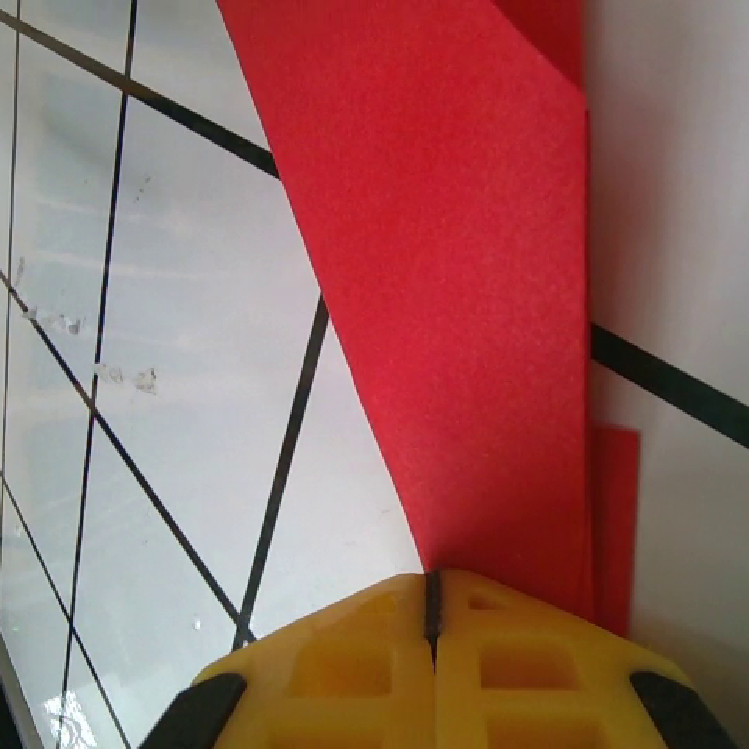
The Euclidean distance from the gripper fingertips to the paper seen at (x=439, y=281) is 5cm.
